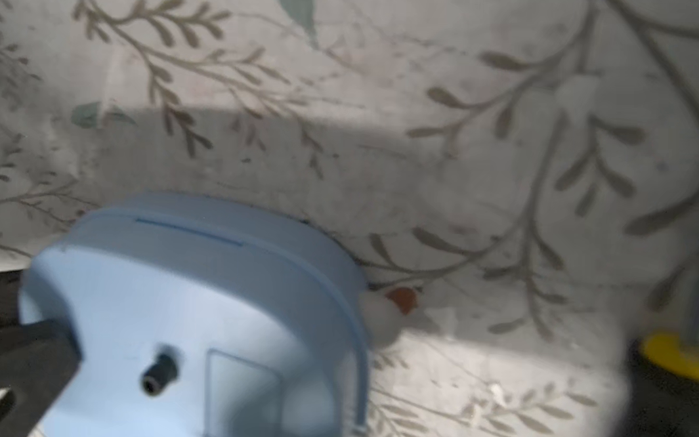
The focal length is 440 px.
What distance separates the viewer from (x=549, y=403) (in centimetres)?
12.0

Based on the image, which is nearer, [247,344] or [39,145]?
[247,344]

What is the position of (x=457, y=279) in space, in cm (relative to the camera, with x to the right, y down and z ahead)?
(2.4, 1.4, 11.6)

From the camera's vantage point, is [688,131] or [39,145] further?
[39,145]

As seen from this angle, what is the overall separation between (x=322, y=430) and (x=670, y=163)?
81mm

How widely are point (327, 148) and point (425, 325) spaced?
0.162ft

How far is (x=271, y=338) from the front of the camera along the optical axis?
85mm

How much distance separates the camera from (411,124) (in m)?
0.106

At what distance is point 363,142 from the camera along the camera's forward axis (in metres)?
0.110

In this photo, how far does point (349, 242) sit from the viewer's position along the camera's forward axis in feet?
0.387

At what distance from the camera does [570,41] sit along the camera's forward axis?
0.318 feet

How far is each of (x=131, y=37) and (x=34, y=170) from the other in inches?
2.39

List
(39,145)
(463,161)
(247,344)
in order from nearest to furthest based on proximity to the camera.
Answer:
(247,344), (463,161), (39,145)

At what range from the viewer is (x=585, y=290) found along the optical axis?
0.111 meters

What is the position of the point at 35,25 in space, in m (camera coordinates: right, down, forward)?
(-0.093, -0.054, 0.116)

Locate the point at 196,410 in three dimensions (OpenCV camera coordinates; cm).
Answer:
(-3.5, 4.1, 9.4)

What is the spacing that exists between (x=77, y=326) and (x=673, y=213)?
130 mm

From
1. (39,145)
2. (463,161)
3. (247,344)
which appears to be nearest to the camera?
(247,344)

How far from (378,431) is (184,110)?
103 mm

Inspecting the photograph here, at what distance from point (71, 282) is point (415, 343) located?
8.8 cm

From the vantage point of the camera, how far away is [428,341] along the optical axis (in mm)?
122

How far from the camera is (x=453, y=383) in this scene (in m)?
0.124

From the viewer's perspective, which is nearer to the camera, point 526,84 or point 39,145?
point 526,84
